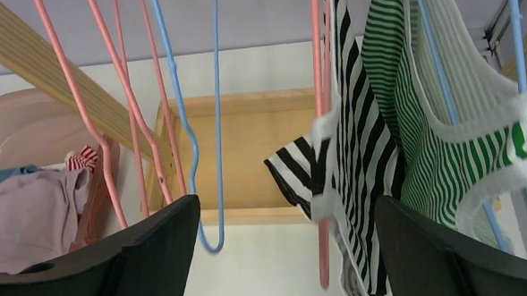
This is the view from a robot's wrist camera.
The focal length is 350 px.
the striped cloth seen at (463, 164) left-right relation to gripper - right
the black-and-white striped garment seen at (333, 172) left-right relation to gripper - right
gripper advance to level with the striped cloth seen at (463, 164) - 6.3 cm
